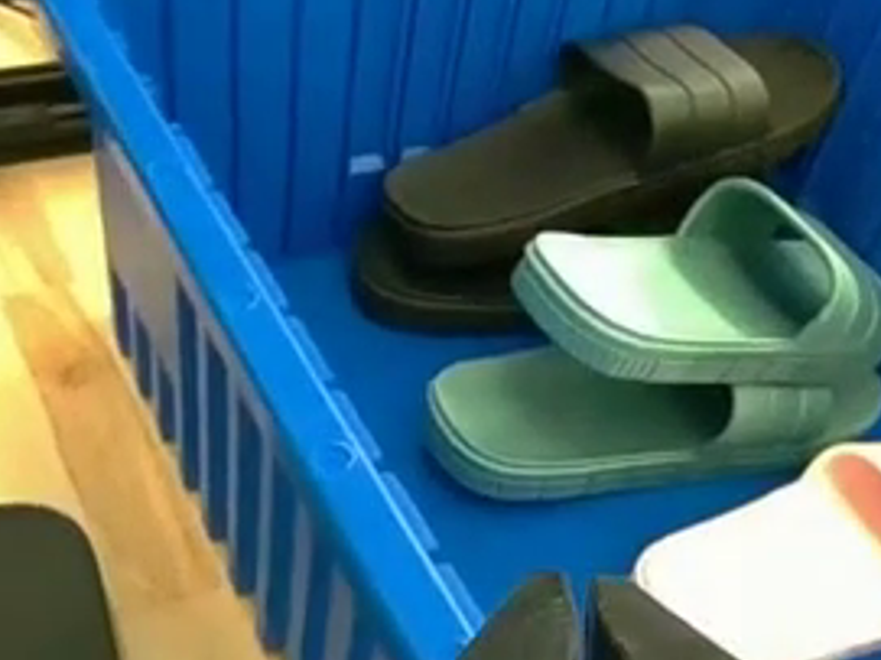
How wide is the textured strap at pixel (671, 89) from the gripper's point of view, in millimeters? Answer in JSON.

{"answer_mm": 95}

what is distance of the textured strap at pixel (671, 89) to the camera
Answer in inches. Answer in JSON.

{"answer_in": 21.6}

